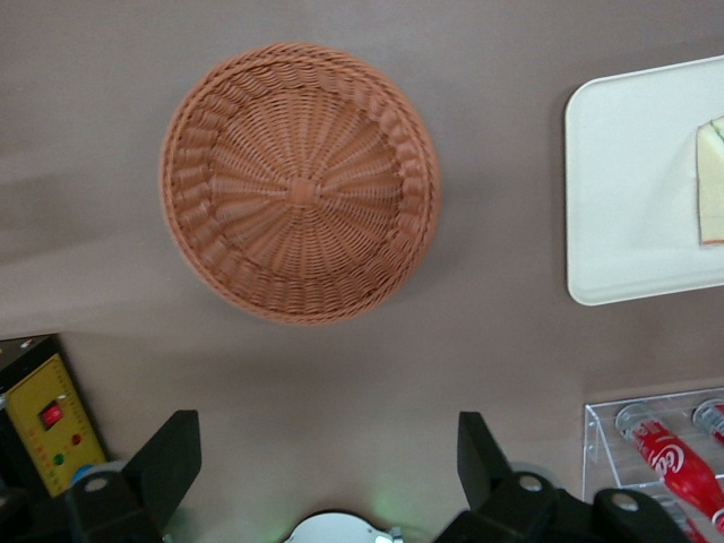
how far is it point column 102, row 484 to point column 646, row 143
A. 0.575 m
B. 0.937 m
A. 0.575 m
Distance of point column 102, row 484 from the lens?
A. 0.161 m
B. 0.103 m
B. 0.103 m
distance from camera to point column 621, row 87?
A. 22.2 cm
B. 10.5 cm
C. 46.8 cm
C. 46.8 cm
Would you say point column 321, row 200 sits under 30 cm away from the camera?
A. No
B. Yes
A. No
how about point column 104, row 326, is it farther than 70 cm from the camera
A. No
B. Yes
A. No
